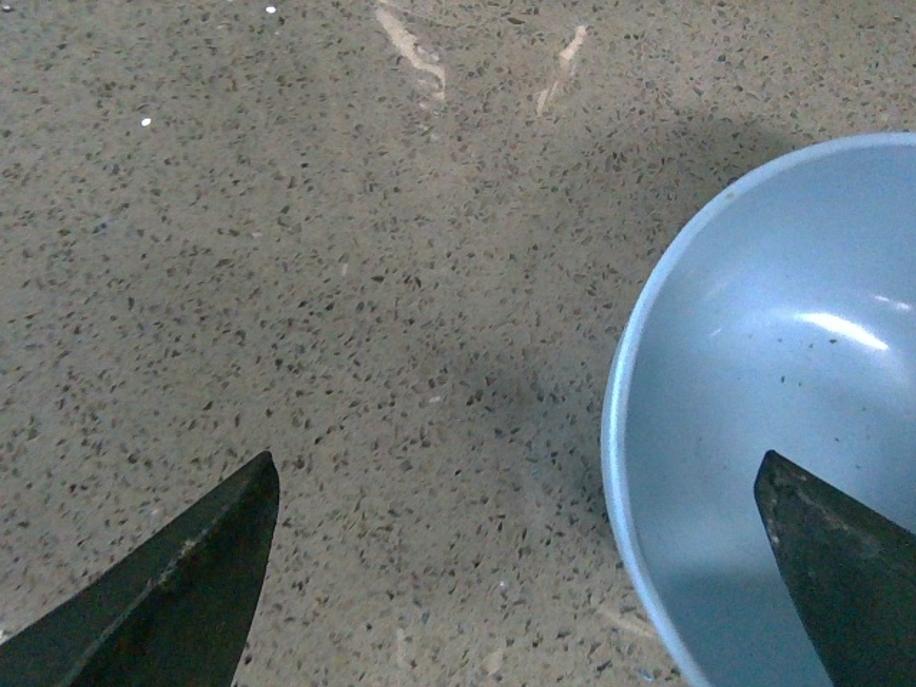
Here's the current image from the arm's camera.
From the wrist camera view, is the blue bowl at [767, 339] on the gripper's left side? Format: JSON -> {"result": false}
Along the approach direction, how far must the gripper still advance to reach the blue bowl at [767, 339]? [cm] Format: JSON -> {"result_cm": 6.7}
